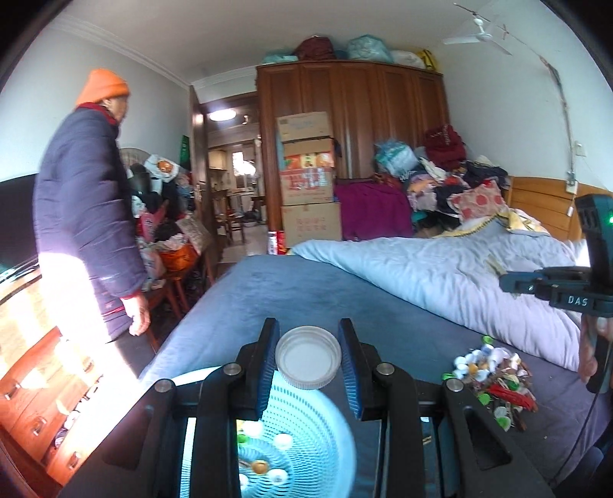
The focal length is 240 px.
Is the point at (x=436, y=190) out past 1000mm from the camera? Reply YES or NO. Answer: YES
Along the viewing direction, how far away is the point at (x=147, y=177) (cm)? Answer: Around 139.7cm.
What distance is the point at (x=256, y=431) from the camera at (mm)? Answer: I'd say 341mm.
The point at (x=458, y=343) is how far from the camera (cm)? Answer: Estimated at 54.3cm.
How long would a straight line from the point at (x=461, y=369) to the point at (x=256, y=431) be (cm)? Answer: ~46.9cm
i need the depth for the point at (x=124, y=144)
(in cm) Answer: It's 129.7cm away.
